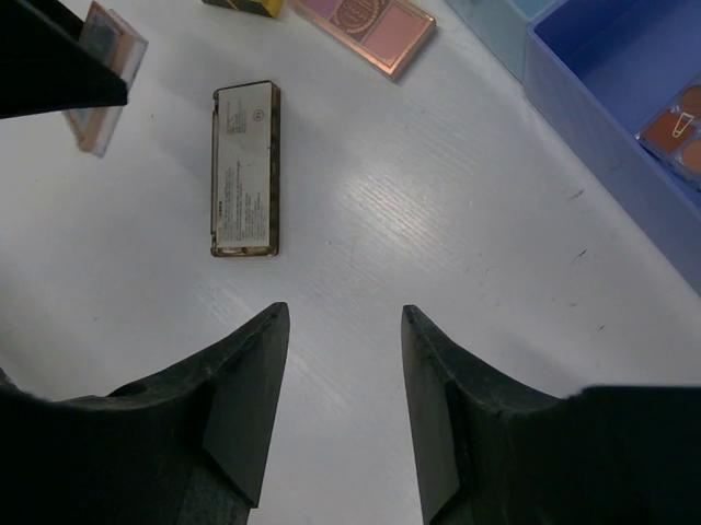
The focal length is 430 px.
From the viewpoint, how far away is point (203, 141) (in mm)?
341

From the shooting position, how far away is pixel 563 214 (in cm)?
25.6

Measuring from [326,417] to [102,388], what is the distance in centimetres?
20.7

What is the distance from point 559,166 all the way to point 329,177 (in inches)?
5.89

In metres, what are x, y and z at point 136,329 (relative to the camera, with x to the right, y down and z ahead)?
(-0.185, 0.058, 0.353)

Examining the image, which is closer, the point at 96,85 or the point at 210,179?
the point at 96,85

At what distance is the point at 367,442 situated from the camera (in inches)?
11.25

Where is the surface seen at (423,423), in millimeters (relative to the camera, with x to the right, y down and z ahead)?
(15, 39, 100)

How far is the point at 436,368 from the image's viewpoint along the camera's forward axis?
90 millimetres

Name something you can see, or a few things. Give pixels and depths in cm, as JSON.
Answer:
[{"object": "held palette", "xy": [104, 55], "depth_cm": 21.5}, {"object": "reddish-brown palette", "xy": [679, 137], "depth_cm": 23.1}]

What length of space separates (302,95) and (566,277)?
21.9 centimetres

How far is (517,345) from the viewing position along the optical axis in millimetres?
260

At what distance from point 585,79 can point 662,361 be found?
0.168 meters

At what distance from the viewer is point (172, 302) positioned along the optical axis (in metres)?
0.342

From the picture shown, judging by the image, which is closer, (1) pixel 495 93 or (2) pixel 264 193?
(1) pixel 495 93

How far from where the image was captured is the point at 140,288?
353mm

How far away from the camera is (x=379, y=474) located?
282mm

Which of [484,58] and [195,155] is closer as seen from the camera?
[484,58]
